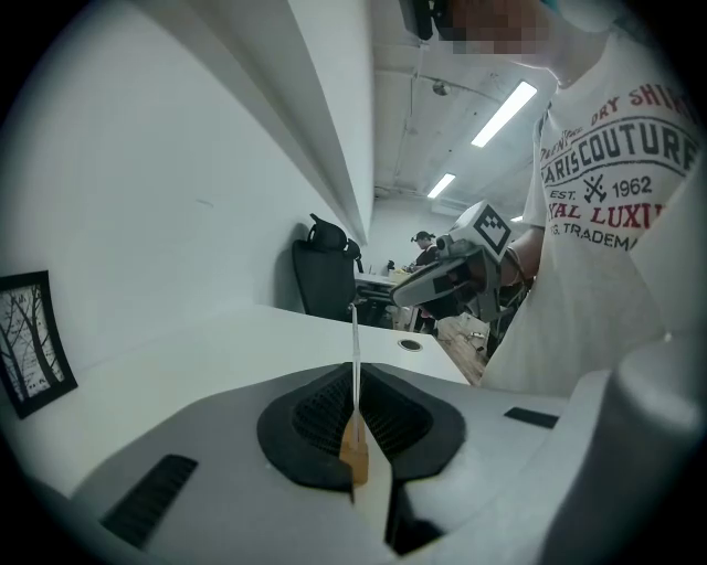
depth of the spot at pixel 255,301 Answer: About 527 millimetres
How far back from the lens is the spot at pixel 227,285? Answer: About 389 millimetres
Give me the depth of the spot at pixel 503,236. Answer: About 168 millimetres
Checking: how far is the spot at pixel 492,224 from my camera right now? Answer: About 169 millimetres
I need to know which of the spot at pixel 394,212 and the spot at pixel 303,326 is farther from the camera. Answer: The spot at pixel 394,212
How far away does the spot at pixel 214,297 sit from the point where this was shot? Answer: About 350 millimetres
